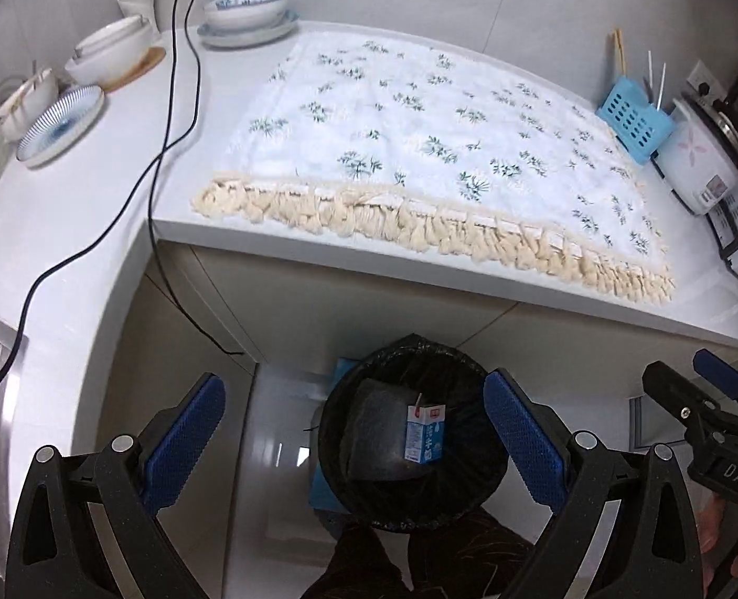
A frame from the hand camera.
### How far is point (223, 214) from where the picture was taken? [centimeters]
26

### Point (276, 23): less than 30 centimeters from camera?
no

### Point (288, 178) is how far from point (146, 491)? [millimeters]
273

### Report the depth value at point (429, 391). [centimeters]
57

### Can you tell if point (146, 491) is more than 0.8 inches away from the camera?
yes

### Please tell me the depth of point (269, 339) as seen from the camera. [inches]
25

